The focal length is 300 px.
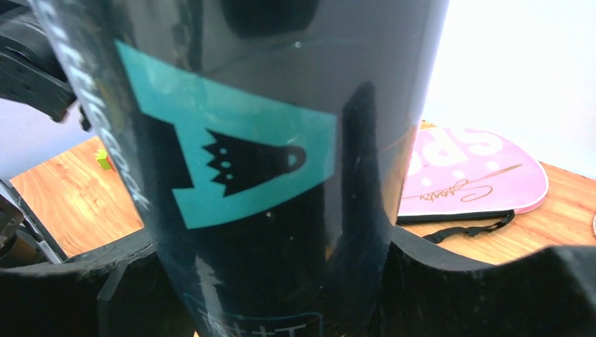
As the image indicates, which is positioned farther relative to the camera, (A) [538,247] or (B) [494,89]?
(B) [494,89]

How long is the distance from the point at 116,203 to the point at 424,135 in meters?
0.644

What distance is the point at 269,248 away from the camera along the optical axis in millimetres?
60

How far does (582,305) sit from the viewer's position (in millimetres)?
34

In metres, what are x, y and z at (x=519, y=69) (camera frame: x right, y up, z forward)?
(0.426, 0.184, 0.565)

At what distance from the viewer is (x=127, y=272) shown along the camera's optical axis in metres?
0.072

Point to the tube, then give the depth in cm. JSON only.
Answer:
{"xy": [247, 176], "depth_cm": 5.3}

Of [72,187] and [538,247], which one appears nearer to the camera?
[538,247]

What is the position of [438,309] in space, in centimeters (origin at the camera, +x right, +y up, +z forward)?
(2.9, -2.9, 6.1)

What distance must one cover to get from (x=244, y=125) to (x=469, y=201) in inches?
22.21

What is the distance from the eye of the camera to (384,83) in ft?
0.173

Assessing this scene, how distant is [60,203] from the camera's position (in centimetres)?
58.7

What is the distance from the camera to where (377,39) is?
4.8cm

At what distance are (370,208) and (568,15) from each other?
2.134ft

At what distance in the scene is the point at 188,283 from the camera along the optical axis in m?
0.072

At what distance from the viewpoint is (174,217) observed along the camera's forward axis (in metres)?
0.060

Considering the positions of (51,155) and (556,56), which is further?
(51,155)

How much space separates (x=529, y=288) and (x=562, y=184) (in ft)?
2.292
